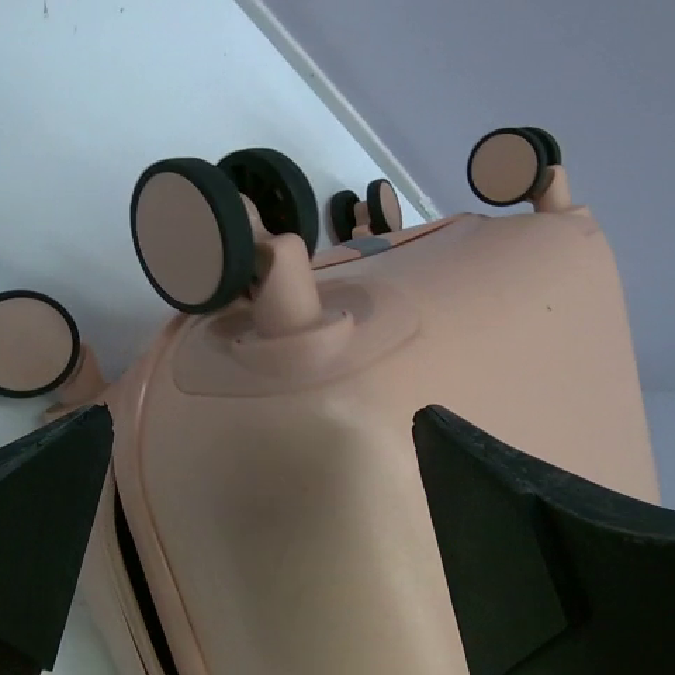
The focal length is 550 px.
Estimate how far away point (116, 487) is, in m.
0.223
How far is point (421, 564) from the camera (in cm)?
19.4
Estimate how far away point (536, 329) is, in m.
0.277
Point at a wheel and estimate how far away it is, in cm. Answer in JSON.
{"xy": [18, 336], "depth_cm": 28.2}
